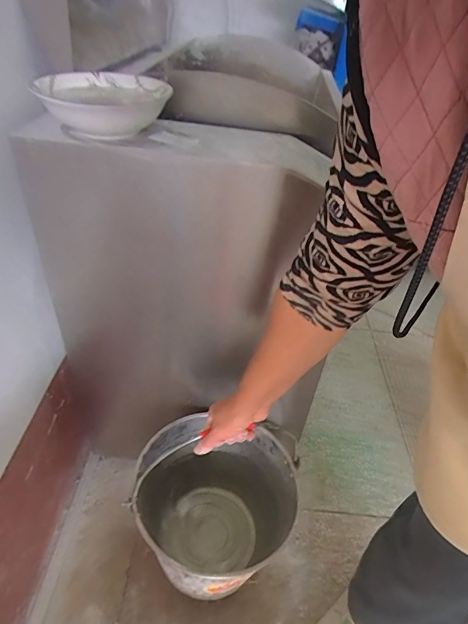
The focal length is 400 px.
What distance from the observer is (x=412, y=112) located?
0.20 m

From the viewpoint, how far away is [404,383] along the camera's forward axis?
60.51 inches

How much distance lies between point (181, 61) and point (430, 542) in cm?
129.5

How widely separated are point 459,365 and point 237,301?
1.961 ft

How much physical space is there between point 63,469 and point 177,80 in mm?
926

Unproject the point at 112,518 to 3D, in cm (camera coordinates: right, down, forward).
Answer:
(-32.0, 54.7, 106.9)

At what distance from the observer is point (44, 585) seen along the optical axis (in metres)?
0.93

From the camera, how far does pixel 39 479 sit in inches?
35.40

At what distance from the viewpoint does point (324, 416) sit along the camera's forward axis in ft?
4.48

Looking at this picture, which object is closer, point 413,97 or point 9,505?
point 413,97

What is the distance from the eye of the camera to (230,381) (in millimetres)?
921

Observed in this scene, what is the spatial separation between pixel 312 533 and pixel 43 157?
106.2cm

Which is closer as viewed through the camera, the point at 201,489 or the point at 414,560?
the point at 414,560

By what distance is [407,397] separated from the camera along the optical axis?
1474 mm

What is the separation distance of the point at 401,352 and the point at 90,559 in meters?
1.31

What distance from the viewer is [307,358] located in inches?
20.60

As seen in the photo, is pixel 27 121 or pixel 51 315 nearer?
pixel 27 121

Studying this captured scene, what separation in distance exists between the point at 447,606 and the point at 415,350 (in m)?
1.15

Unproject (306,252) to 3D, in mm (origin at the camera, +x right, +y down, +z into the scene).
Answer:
(70, -58, 395)

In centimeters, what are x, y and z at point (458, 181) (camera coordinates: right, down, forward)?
(10.5, -6.1, 18.8)

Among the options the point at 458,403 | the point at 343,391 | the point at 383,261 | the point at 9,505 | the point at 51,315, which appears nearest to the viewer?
the point at 383,261

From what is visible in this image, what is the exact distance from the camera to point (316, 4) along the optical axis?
1.56 m

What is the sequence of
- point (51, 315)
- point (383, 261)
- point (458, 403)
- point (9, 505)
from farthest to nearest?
1. point (51, 315)
2. point (9, 505)
3. point (458, 403)
4. point (383, 261)
